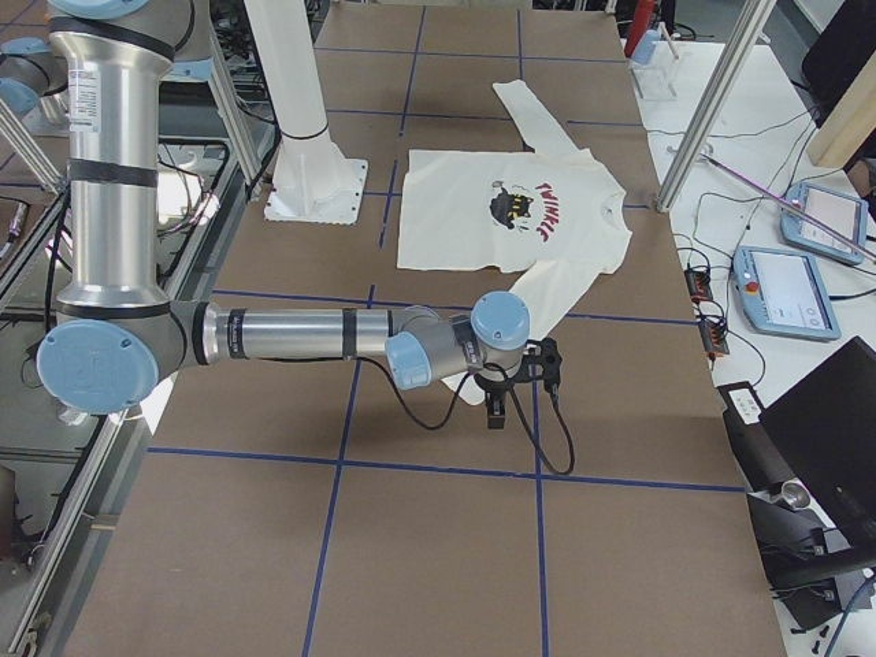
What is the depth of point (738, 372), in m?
1.258
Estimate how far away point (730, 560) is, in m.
0.915
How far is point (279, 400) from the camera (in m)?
1.098
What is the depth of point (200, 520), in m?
0.956
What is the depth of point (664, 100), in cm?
194.1
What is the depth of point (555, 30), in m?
2.059
